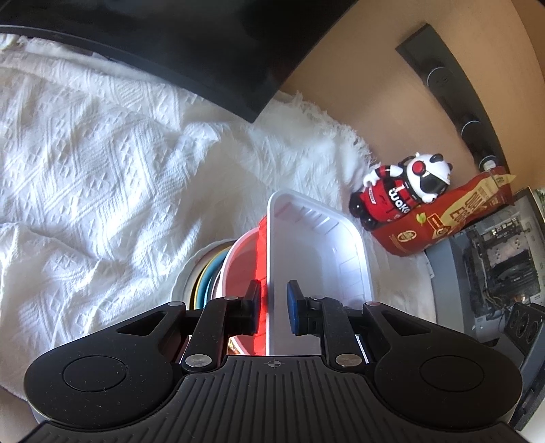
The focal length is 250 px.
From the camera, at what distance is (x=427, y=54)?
0.996 ft

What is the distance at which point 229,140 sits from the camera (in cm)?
35.0

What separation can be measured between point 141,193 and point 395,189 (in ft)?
1.45

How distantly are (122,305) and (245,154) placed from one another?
0.896 ft

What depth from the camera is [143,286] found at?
0.804 feet

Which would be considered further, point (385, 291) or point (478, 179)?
point (385, 291)

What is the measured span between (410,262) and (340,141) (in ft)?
1.33

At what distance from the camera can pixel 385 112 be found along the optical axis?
0.44 metres

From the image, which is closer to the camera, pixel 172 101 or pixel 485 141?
pixel 172 101

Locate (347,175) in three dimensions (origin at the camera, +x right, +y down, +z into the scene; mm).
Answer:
(159, -109, 526)

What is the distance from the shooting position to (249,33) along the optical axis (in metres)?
0.24

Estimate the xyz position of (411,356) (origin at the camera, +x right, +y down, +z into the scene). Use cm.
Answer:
(3.9, 3.7, 5.7)

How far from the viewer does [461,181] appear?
530 millimetres

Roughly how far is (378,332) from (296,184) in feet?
1.30

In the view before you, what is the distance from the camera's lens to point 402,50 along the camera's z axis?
32.0 cm

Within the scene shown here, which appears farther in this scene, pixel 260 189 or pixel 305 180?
pixel 305 180

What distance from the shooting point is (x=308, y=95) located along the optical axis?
1.408 ft

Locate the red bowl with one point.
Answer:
[245,259]
